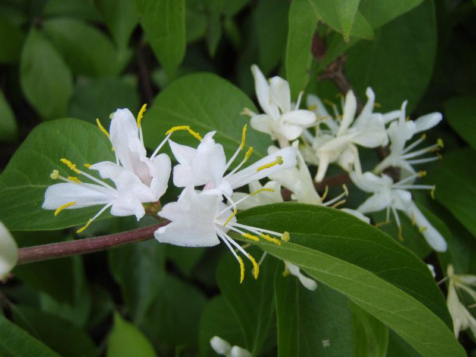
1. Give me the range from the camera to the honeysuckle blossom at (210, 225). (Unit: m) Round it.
0.14 metres
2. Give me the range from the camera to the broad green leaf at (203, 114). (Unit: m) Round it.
0.19 metres
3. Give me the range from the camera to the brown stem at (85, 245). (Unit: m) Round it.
0.14 metres
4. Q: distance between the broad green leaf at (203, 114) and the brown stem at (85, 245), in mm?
57 millimetres
